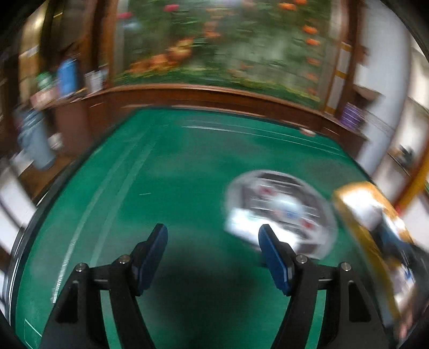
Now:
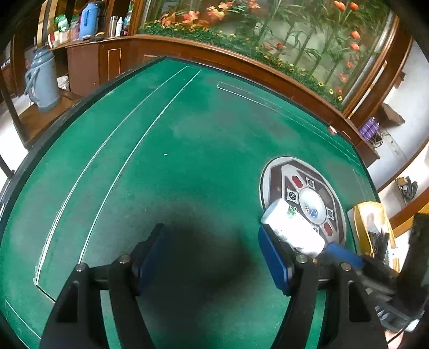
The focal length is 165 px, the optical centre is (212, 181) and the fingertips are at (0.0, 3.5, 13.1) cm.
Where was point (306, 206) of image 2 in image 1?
[280, 210]
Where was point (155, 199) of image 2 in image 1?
[143, 229]
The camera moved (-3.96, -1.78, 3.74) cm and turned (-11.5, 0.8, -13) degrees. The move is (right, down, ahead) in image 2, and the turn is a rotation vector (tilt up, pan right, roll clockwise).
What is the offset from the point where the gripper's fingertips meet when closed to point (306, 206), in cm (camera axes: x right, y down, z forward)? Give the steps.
In image 1: (280, 210)
Lens distortion: too large to triangulate
Depth ≈ 21.8 cm
Right of the camera ≈ 14.1 cm
Down from the camera ≈ 3.7 cm
Offset = (right, down, depth) - fingertips = (14.1, 3.7, 21.8) - (0.0, 3.5, 13.1) = (14.1, 0.2, 8.7) cm
Between the fingers? no
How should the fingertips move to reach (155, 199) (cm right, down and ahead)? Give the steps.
In image 1: (143, 229)
Lens distortion: too large to triangulate
Depth ≈ 15.9 cm
Right of the camera ≈ -5.7 cm
Down from the camera ≈ 1.8 cm
Offset = (right, down, depth) - fingertips = (-5.7, 1.8, 15.9) - (0.0, 3.5, 13.1) = (-5.7, -1.7, 2.8) cm
Between the fingers? no
